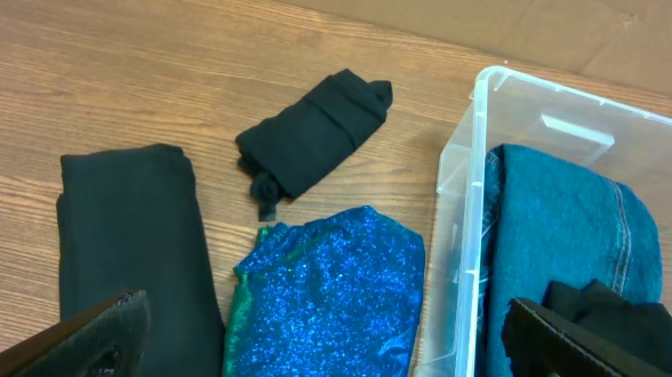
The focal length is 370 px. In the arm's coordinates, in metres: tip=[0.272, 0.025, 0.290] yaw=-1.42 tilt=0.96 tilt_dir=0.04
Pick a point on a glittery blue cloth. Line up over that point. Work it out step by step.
Glittery blue cloth: at (327, 303)
Going straight down, the gripper lands at: (277, 354)
Offset right in the image ≈ 0.041 m
Offset up in the image ≈ 0.040 m
Image right, in the arm's axes = (cos(yaw), sin(yaw)) = (cos(-1.42), sin(-1.42)) = (0.150, -0.989)
Image up, in the arm's axes = (-sin(yaw), cos(yaw)) = (0.989, 0.150)
Move = offset right × image right + offset up × image up = 0.041 × (0.150, -0.989) + 0.040 × (0.989, 0.150) = (0.046, -0.035) m
New position = tip + move = (0.272, 0.025) + (0.046, -0.035) = (0.318, -0.010) m
Length of the move = √(0.046² + (-0.035)²) = 0.058 m
Lined up to begin with (within 0.02 m)? 0.058 ≥ 0.02, so no
